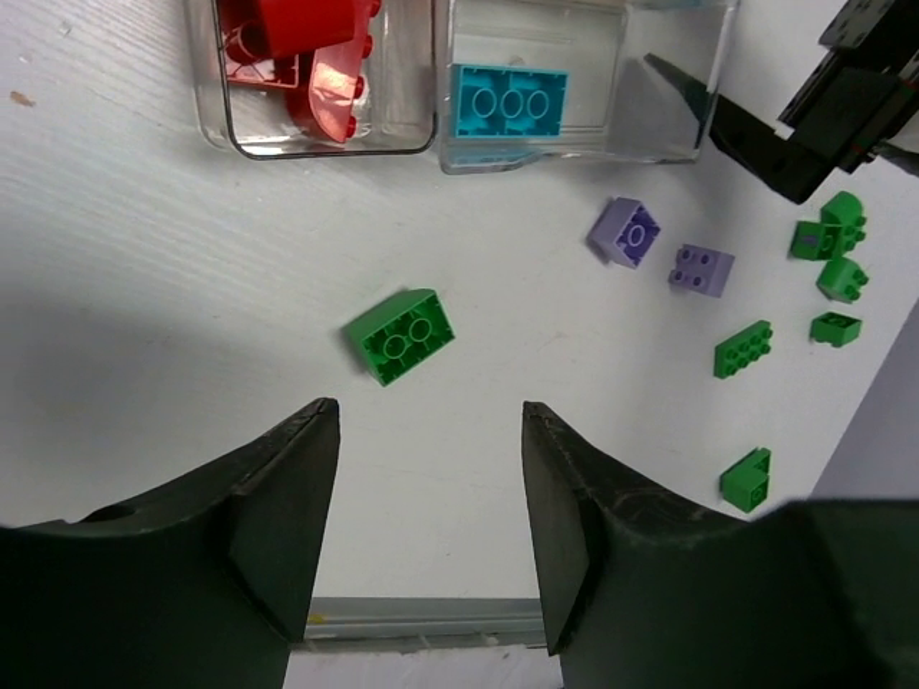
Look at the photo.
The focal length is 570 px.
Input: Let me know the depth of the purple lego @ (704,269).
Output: Depth: 39.9cm.
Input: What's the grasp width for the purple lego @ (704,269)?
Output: The purple lego @ (704,269): about 3.5cm.
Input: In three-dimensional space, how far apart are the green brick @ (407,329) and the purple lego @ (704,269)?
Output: They're about 23.4cm apart.
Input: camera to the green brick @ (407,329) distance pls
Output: Maybe 29.2cm.
